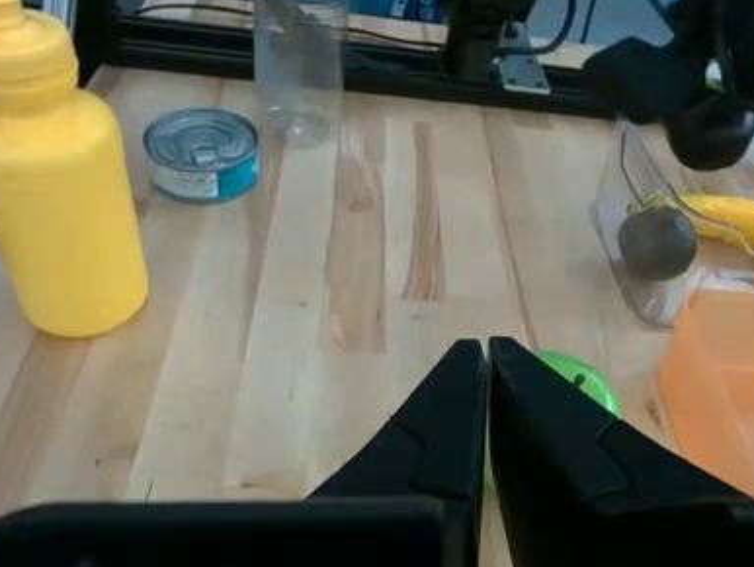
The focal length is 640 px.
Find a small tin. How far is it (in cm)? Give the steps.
Location: (202, 139)
Opposite edges: (149, 155), (256, 155)
Size in pixels = 256 − 149 = 107 px
Real size ≈ 7.7 cm
Distance from the camera = focal length × real size / size in pixels = 640 × 7.7 / 107 = 46.1 cm
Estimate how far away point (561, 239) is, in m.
0.521
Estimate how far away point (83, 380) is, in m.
0.360
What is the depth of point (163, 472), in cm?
32.9
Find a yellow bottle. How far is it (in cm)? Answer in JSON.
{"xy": [34, 139], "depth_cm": 29.4}
